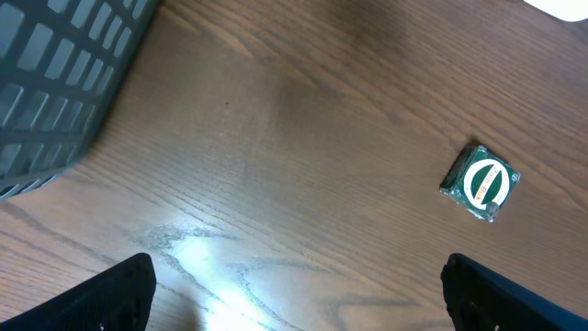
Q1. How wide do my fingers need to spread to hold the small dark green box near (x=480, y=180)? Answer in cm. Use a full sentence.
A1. The small dark green box near (x=480, y=180) is approximately 6.6 centimeters in width.

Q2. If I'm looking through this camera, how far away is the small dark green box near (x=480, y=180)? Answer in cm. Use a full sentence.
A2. From where the picture was taken, the small dark green box near (x=480, y=180) is about 32.7 centimeters away.

